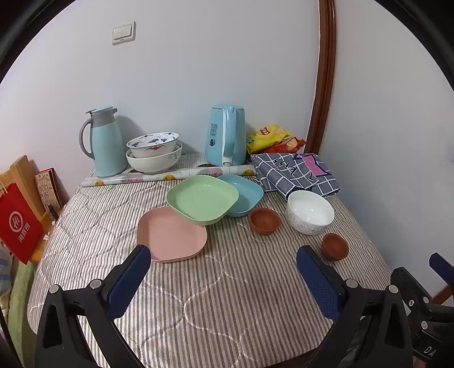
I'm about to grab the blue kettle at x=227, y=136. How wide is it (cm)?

12.8cm

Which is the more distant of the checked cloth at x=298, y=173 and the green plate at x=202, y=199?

The checked cloth

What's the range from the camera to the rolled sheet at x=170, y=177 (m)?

0.506m

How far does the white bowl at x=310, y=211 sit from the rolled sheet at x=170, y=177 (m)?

0.406m

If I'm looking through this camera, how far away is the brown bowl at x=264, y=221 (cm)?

39.4cm

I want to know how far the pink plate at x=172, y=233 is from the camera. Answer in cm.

35.4cm

